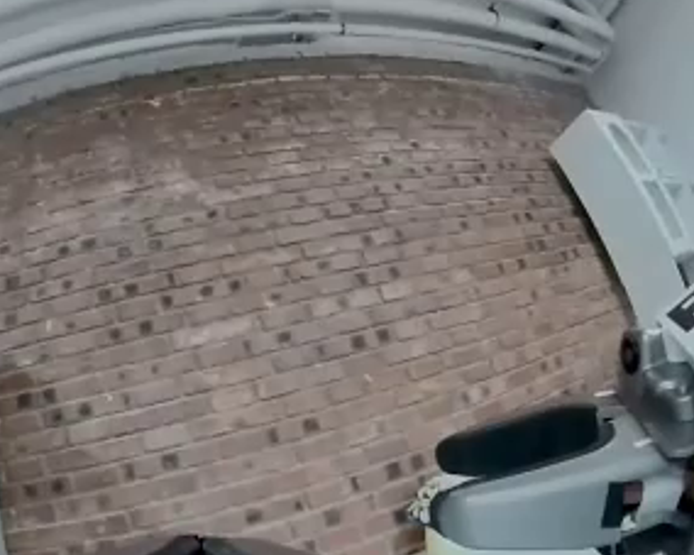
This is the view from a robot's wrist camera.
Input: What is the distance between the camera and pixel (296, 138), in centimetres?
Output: 135.1 centimeters
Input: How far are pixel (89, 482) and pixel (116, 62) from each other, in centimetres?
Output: 150.3 centimeters
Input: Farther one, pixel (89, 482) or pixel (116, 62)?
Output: pixel (116, 62)
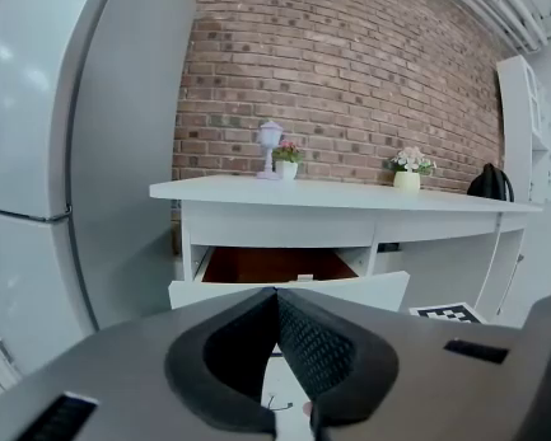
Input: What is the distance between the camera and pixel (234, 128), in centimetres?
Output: 75.1 centimeters
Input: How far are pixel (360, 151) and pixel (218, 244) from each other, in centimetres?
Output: 82.8 centimeters
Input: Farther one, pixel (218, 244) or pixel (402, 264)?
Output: pixel (402, 264)
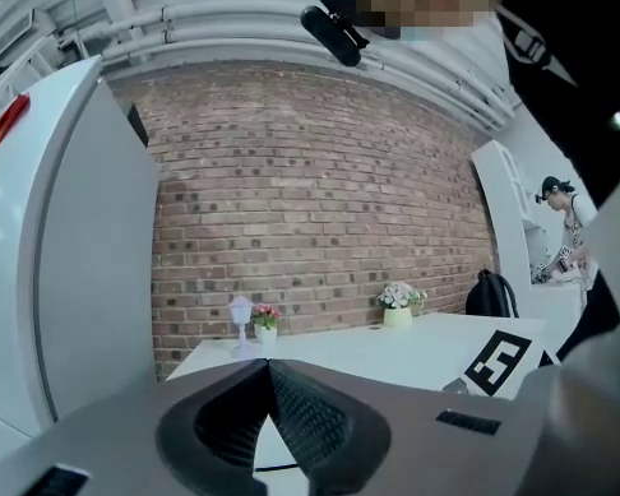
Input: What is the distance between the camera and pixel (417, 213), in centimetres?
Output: 115.0 centimeters
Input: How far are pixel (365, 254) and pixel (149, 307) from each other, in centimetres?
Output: 98.9 centimeters
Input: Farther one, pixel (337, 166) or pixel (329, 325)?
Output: pixel (337, 166)
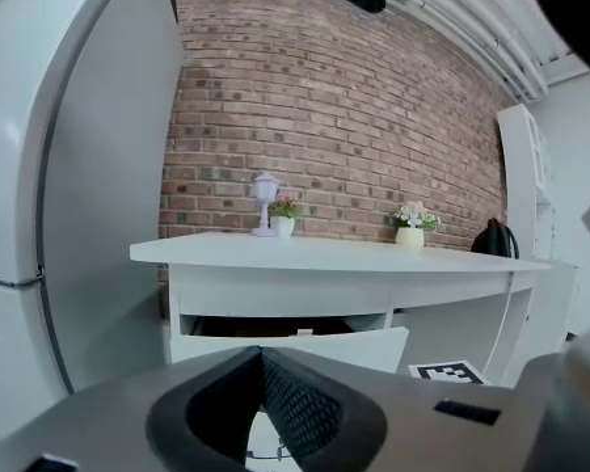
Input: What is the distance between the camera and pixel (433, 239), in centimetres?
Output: 104.9 centimeters
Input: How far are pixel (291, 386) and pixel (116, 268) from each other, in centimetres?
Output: 50.8 centimeters
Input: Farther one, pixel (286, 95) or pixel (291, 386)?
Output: pixel (286, 95)
